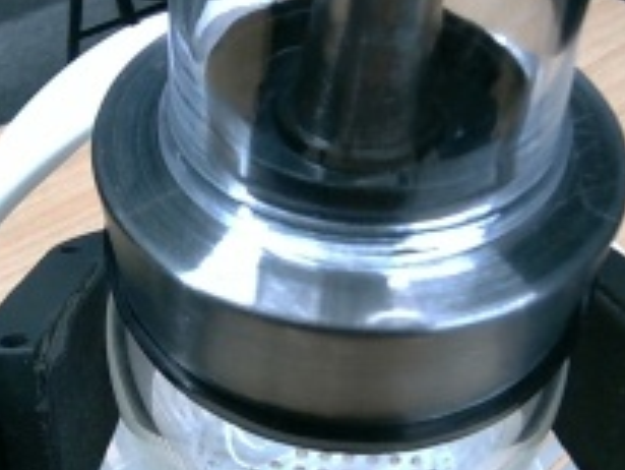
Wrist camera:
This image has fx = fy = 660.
1. How much distance separates the camera from pixel (580, 416)? Answer in m.
0.090 m
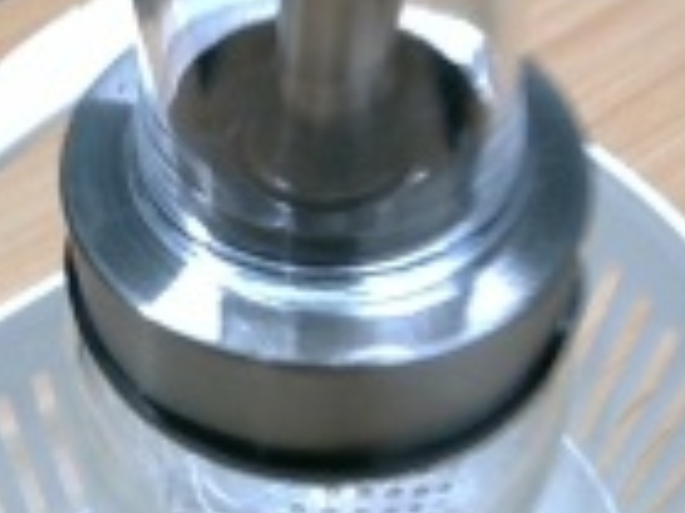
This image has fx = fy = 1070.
2. How much distance separates the camera from pixel (22, 36)? Answer in m.
0.367 m
